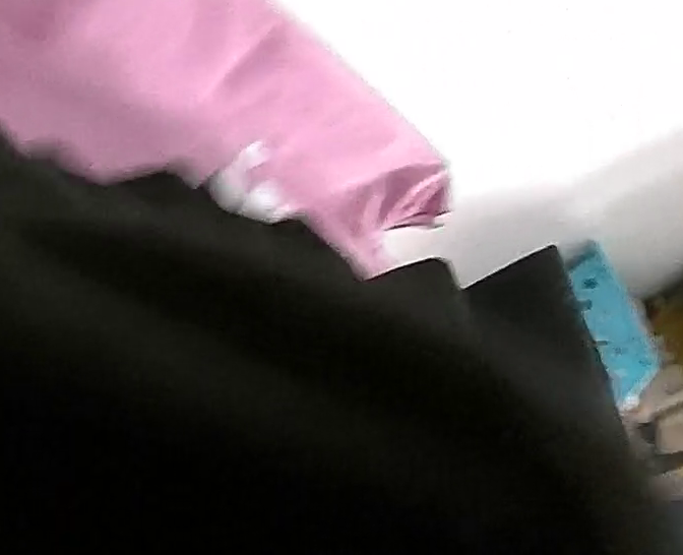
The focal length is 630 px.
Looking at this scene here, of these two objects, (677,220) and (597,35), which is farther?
(677,220)

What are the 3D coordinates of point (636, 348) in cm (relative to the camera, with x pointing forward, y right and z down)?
(82.1, 42.9, 8.7)

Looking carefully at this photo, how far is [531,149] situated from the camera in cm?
69.4

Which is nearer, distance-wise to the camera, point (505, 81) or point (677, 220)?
point (505, 81)

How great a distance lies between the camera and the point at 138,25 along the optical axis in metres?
0.387

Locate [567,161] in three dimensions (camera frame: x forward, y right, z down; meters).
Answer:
(0.730, 0.284, -0.148)

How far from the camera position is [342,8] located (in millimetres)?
467

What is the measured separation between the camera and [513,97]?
2.004 ft

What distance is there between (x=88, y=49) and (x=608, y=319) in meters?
0.767

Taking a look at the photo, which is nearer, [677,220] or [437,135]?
[437,135]

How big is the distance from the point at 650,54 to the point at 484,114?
0.212 metres

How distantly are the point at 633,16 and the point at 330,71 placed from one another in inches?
12.70

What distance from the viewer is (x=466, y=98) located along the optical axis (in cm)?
59.4

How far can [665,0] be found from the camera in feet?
1.718

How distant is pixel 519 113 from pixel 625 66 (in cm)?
13.7

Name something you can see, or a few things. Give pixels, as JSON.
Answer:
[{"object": "large black garment", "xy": [174, 436]}]

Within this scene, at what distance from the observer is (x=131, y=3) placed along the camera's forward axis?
0.371m

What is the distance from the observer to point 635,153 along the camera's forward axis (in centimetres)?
75.2
